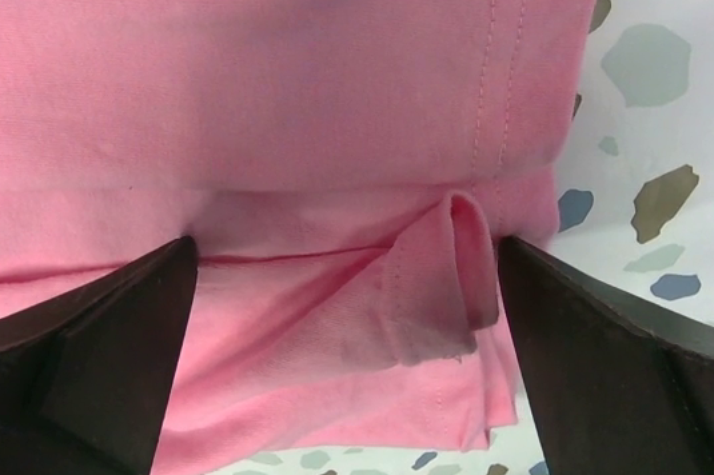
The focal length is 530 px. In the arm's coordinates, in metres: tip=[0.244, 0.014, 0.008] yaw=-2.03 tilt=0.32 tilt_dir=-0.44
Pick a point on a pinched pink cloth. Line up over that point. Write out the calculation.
Pinched pink cloth: at (303, 66)
Where the gripper would land: (346, 251)
Gap right in the picture ≈ -0.009 m
Gap up in the picture ≈ 0.055 m
Picture right, in the arm's axes = (cos(yaw), sin(yaw)) = (cos(-2.03), sin(-2.03)) = (-0.443, -0.896)
Picture up, in the arm's axes = (-sin(yaw), cos(yaw)) = (0.896, -0.443)
Move = gap right · picture right + gap up · picture up = -0.009 · (-0.443, -0.896) + 0.055 · (0.896, -0.443) = (0.053, -0.016) m
Target = tip + move = (0.244, 0.014) + (0.053, -0.016) = (0.297, -0.002) m
Length of the move = √(0.053² + (-0.016)²) = 0.055 m
Already lined up (within 0.02 m)? 0.055 ≥ 0.02, so no
